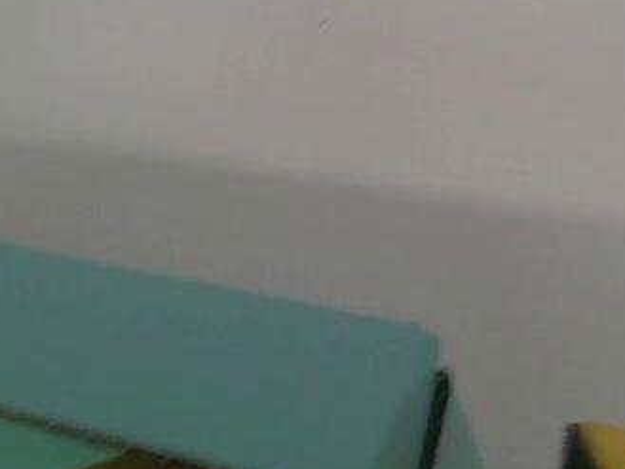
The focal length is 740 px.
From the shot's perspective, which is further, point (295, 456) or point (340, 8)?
point (340, 8)

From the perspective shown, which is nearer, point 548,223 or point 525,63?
point 548,223

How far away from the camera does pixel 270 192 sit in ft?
0.809

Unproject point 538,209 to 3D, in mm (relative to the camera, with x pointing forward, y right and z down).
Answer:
(220, 69, -7)

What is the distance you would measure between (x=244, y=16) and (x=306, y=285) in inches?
4.59

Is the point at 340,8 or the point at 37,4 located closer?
the point at 340,8

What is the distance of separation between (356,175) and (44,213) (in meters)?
0.107

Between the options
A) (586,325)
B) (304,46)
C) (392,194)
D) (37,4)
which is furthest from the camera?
(37,4)

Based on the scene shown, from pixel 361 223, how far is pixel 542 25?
97 millimetres

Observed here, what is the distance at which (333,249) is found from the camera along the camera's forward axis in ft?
0.760

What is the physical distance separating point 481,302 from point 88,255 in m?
0.128

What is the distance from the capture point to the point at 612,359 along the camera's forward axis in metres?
0.195

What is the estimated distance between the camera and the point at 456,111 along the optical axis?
9.56 inches

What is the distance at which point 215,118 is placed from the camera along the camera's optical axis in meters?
0.266

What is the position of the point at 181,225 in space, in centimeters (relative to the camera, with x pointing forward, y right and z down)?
(24.9, -4.2, -0.3)

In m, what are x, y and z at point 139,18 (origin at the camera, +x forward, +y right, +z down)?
(0.297, -0.067, -0.085)

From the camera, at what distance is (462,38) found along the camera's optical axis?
25.6cm

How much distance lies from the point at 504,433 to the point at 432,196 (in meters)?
0.075

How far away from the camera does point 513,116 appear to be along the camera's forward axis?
0.776 ft

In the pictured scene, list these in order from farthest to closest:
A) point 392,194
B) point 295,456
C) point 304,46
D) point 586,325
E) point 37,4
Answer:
point 37,4 > point 304,46 > point 392,194 > point 586,325 > point 295,456

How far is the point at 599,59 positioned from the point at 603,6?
0.079 ft

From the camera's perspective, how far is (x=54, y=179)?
0.889 ft

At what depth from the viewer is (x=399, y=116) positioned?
0.811 feet
